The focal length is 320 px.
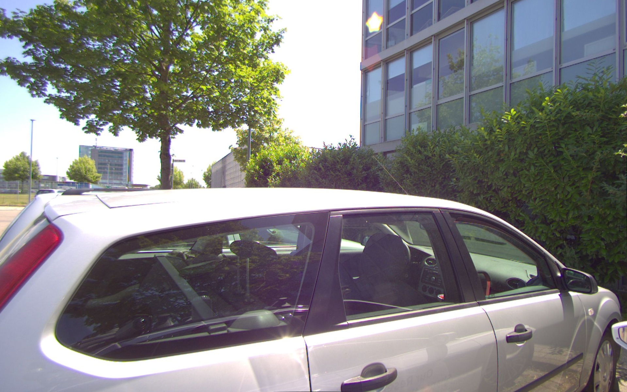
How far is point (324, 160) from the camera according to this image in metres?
9.54

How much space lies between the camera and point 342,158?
9133mm

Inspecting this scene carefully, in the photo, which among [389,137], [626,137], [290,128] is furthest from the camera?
[290,128]

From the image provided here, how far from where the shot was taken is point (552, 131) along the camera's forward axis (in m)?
4.67

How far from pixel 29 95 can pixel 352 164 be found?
885 cm

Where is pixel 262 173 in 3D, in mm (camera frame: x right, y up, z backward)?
(-2146, 945, -12782)

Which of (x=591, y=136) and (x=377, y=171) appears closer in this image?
(x=591, y=136)

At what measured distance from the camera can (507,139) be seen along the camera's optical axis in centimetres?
524

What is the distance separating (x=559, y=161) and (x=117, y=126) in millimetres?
11267

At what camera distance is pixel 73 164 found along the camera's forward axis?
72.1 meters

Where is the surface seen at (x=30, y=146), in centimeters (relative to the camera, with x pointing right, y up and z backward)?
(-2653, 465, -2986)

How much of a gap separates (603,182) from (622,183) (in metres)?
0.46

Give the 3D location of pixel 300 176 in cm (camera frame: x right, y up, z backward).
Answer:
(-48, 66, -1025)

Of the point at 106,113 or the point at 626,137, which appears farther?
the point at 106,113

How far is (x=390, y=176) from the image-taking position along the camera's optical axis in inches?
309

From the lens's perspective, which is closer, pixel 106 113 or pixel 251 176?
pixel 106 113

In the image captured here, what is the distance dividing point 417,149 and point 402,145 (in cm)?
39

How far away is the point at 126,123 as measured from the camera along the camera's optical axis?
9.90 metres

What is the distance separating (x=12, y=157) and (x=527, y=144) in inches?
3605

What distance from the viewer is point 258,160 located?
13327 millimetres

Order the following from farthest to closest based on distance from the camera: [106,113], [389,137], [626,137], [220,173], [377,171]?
[220,173], [389,137], [106,113], [377,171], [626,137]

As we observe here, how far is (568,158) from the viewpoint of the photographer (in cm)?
445

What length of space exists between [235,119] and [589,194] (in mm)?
8320
